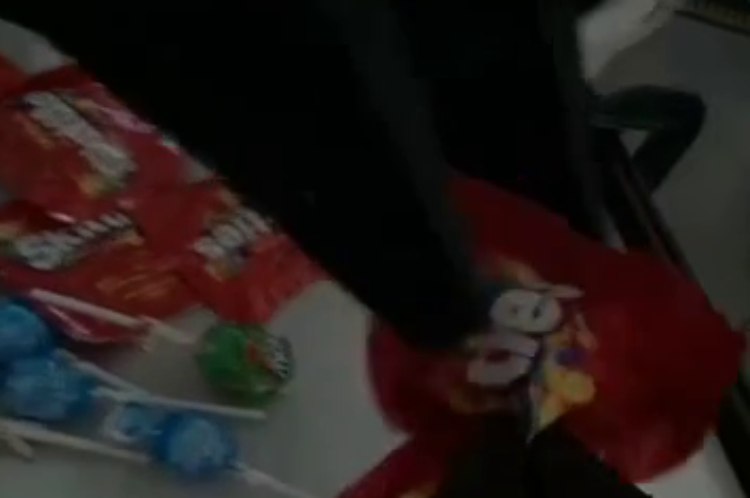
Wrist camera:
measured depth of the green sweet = 23.3 cm
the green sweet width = 3.2 cm
